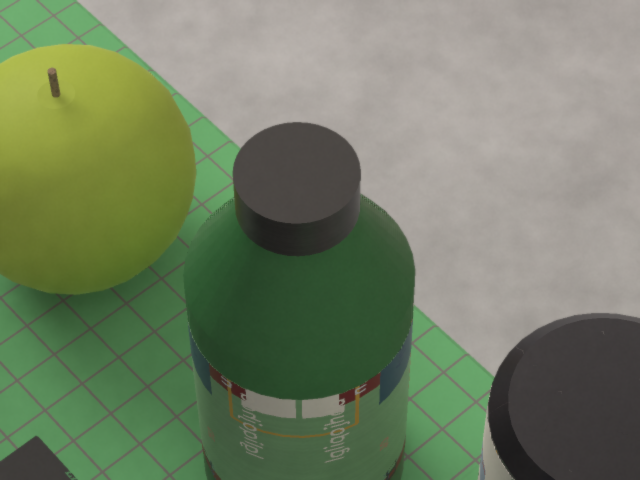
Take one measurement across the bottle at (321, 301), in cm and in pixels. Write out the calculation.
True size ≈ 5.7 cm
Edges: (185, 301), (413, 301)
Size in pixels = 413 - 185 = 228 px
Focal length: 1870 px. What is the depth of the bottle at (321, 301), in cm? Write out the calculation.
Distance = focal length · true size / size in pixels = 1870 · 5.7 / 228 = 46.8 cm
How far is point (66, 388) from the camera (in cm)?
56.0
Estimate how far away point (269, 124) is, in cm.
142.3
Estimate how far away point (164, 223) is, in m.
0.548
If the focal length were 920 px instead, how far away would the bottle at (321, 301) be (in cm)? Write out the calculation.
Distance = focal length · true size / size in pixels = 920 · 5.7 / 228 = 23.0 cm
